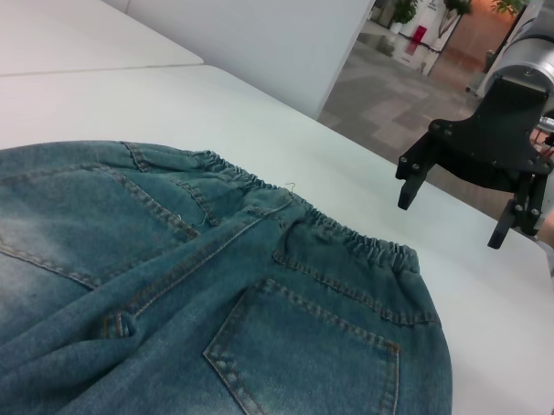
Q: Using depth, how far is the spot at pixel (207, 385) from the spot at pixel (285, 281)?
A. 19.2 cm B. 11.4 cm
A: B
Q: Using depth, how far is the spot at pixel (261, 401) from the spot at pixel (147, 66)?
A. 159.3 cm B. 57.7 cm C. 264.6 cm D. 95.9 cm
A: B
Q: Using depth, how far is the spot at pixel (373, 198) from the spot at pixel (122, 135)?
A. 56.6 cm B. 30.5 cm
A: B
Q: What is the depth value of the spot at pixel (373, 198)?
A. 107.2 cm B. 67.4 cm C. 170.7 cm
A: B
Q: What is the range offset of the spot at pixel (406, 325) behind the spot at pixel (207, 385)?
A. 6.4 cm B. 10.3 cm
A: B
